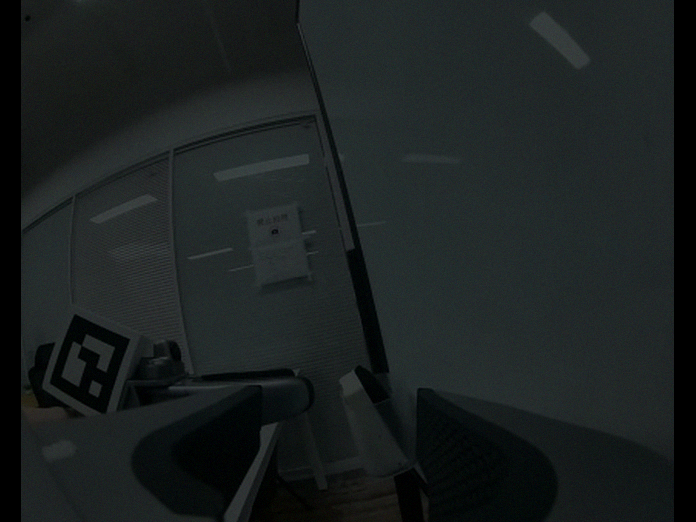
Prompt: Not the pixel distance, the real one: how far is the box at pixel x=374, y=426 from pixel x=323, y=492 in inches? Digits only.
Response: 52.0

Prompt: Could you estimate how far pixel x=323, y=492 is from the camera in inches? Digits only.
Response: 36.2

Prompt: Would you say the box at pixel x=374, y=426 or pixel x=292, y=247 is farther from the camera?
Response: pixel x=292, y=247

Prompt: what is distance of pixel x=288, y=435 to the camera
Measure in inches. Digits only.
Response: 43.5

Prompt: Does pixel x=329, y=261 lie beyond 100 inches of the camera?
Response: No

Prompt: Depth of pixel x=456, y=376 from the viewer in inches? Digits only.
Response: 5.7

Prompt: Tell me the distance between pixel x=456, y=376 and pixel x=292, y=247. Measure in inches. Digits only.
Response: 49.1

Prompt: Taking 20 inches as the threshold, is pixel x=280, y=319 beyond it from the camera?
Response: Yes

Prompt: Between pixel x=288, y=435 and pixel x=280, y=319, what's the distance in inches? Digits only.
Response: 27.2

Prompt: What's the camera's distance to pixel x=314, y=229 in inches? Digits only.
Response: 53.4

